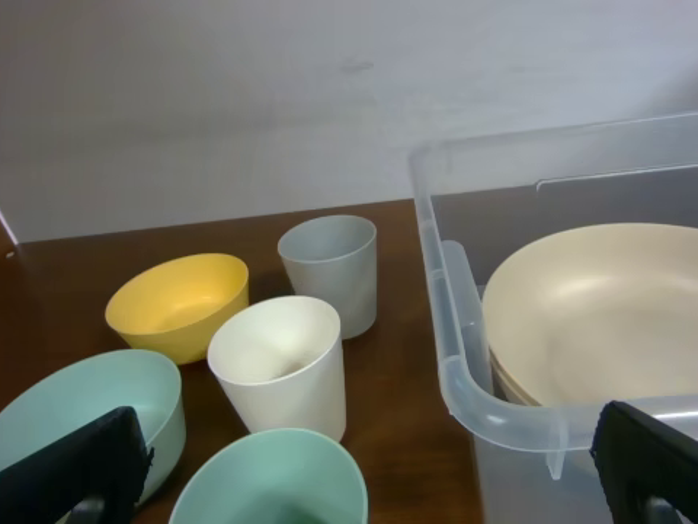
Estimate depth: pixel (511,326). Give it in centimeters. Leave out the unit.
30.2
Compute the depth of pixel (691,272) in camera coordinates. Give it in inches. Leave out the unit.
12.3
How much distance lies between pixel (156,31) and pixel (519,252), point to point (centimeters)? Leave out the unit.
47.8
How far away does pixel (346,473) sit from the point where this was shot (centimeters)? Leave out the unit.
19.0
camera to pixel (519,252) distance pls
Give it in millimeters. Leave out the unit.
328
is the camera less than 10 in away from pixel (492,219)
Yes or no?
No
